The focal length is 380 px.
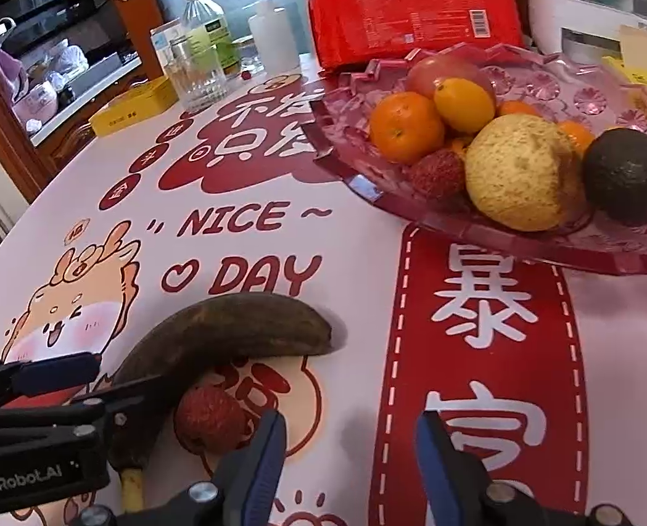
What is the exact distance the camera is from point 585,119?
0.240 meters

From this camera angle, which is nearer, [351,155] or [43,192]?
[351,155]

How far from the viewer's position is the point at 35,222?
0.447 meters

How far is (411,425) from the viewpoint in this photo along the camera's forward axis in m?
0.146

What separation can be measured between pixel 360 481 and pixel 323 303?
0.321 feet

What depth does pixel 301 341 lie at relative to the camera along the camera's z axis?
0.573ft

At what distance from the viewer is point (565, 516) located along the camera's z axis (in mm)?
58

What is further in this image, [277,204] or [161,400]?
[277,204]

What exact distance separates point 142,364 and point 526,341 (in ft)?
0.617

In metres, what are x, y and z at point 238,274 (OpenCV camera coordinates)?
(-0.054, 0.006, 0.238)

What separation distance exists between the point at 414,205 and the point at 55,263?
0.374 meters

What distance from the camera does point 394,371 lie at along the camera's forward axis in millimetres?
166

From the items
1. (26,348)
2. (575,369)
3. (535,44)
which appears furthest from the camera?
(535,44)

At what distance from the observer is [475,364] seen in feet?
0.519

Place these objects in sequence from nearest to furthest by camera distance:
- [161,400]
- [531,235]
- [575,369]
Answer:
[575,369]
[161,400]
[531,235]

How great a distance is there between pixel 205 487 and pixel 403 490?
9.1cm

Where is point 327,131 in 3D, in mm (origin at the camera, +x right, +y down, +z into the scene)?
(2, -74, 202)

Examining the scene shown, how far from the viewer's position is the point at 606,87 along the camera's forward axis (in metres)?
0.224

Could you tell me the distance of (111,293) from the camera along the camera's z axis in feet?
0.861

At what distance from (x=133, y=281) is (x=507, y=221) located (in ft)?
0.843

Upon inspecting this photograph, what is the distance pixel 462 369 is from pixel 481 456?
0.137 ft

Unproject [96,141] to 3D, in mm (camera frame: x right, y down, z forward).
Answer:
(-443, -254, 618)

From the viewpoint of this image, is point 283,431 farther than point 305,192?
No
